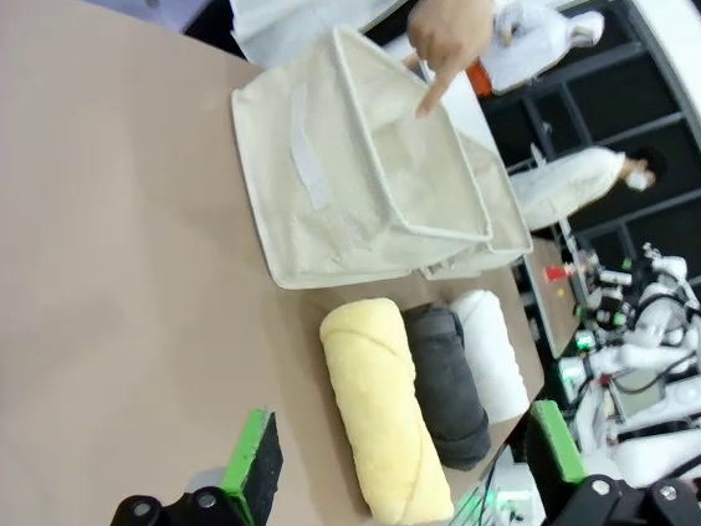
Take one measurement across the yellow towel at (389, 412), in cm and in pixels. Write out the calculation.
Physical size ≈ 7.0 cm
Opposite edges: (344, 426), (417, 405)
Size in pixels = √((417 - 344)² + (426 - 405)²) = 76 px
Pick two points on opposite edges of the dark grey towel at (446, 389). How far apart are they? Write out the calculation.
Physical size ≈ 20.3 cm
Opposite edges: (423, 306), (469, 468)
Size in pixels = √((469 - 423)² + (468 - 306)²) = 168 px
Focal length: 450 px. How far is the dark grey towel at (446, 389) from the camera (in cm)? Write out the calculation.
Depth = focal length × physical size / size in pixels = 450 × 20.3 / 168 = 54.4 cm
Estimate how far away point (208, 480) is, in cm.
10.5
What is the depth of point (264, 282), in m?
0.39
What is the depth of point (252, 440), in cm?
12.2
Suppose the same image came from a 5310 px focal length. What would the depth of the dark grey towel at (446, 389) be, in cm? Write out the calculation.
Depth = focal length × physical size / size in pixels = 5310 × 20.3 / 168 = 641.6 cm
